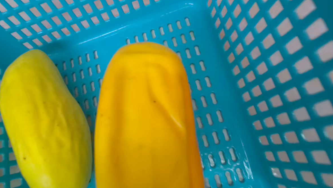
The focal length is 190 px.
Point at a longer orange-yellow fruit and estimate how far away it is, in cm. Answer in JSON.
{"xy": [143, 134], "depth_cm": 6.0}
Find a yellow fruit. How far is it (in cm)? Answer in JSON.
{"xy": [44, 128], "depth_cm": 13.6}
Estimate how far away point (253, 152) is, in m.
0.157
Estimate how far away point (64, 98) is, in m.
0.155
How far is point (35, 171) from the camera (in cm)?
13.0
